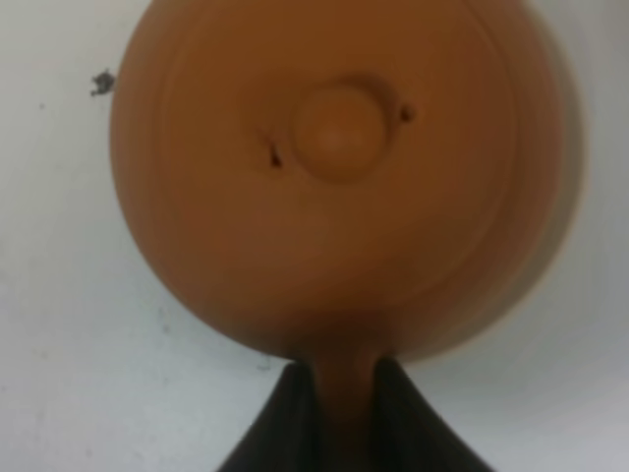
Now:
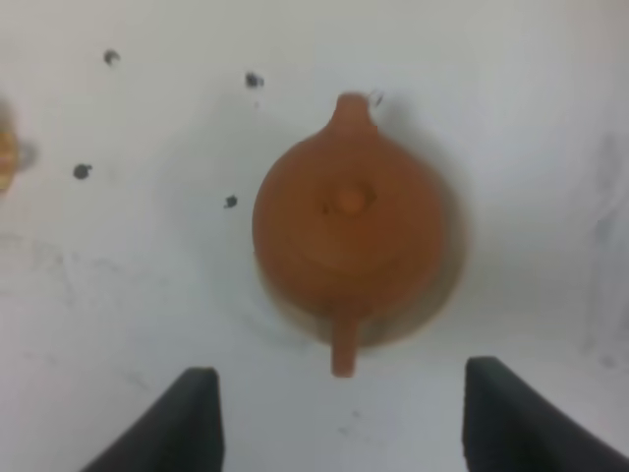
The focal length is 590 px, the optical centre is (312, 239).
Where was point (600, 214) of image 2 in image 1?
out of view
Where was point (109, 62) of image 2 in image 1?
out of view
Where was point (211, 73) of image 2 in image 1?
out of view
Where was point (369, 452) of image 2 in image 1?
out of view
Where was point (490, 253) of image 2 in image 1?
[626, 161]
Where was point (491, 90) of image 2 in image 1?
out of view
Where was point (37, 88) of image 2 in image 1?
out of view
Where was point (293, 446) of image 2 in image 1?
out of view
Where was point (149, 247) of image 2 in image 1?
out of view
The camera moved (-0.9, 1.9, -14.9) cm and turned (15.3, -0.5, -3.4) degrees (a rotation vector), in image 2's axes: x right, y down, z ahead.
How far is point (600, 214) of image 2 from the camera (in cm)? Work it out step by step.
Match in image 1: out of view, so can't triangulate
Depth ≈ 29.7 cm
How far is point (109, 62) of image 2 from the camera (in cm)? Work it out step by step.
Match in image 1: out of view, so can't triangulate
Depth ≈ 35.0 cm
